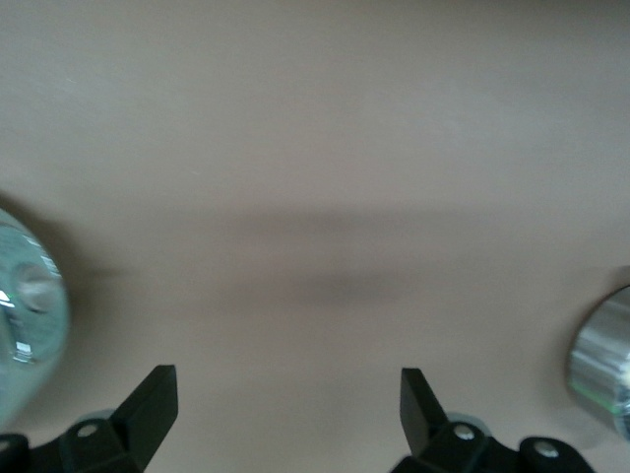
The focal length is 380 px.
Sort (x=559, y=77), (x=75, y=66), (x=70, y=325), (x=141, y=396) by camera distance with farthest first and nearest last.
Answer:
(x=559, y=77), (x=70, y=325), (x=75, y=66), (x=141, y=396)

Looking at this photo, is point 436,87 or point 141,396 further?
point 436,87

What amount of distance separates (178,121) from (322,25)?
0.182 metres

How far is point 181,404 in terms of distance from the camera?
1.497ft

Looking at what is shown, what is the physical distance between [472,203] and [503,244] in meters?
0.078

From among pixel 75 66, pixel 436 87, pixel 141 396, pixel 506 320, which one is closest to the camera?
pixel 141 396

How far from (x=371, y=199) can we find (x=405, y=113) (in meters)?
0.106

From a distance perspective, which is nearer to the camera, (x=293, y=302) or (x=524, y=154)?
(x=293, y=302)

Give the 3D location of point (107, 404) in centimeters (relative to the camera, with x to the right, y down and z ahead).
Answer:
(-24.2, 19.2, 43.6)

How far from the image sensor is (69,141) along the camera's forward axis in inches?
14.62

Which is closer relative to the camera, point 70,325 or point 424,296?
point 70,325

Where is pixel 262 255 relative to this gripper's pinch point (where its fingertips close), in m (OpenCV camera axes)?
(-0.053, -0.039, 0.276)

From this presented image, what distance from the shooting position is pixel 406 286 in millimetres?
490

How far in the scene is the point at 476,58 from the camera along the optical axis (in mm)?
448

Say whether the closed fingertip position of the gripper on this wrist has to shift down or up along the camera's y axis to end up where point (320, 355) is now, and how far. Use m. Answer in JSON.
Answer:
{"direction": "down", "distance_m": 0.089}

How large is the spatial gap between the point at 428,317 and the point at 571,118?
32.2 cm

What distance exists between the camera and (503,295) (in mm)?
530

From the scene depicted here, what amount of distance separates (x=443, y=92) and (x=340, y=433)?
45.9cm

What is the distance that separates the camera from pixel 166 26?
36.9 centimetres

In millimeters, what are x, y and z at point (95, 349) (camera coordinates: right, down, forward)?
(-246, 124, 420)

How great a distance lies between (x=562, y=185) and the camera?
20.22 inches

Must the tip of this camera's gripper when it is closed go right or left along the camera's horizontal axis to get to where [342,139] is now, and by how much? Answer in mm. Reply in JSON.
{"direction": "right", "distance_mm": 39}

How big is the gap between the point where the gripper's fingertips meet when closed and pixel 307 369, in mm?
338

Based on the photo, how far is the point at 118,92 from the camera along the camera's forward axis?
372mm

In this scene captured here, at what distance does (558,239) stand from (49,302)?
614 millimetres

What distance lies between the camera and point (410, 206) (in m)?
0.468

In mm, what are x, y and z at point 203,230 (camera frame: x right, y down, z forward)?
(-126, -9, 419)
